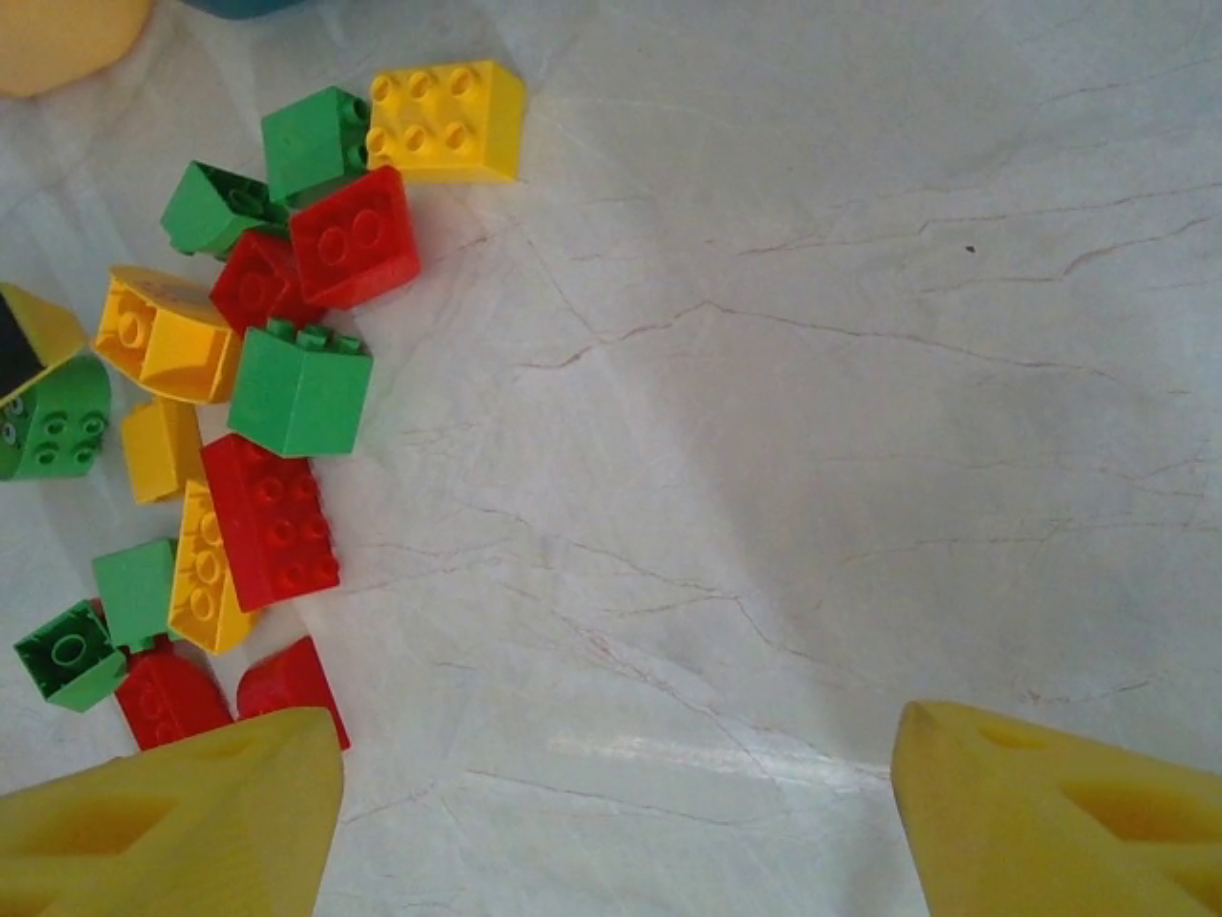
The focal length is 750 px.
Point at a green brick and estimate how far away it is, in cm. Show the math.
Position in the image: (302, 381)
Edges: (286, 454), (315, 326)
Span in the image = sqrt((315 - 286)**2 + (454 - 326)**2) = 131 px
Physical span ~ 4.6 cm
Distance = focal length * physical span / span in the image = 750 * 4.6 / 131 = 26.3 cm
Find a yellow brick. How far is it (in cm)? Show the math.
Position in the image: (447, 123)
Edges: (370, 123), (521, 120)
Span in the image = sqrt((521 - 370)**2 + (123 - 120)**2) = 151 px
Physical span ~ 5.1 cm
Distance = focal length * physical span / span in the image = 750 * 5.1 / 151 = 25.3 cm
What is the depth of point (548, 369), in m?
0.243
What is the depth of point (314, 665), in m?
0.295
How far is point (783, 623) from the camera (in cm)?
21.2
